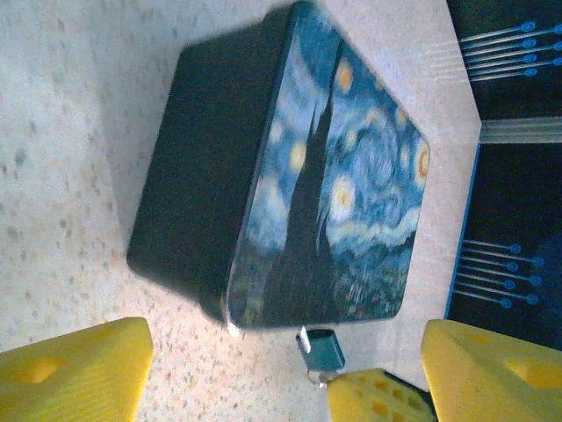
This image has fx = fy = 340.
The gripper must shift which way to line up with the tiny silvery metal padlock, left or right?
right

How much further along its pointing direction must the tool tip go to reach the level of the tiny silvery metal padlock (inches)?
3

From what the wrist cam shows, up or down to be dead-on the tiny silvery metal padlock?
down

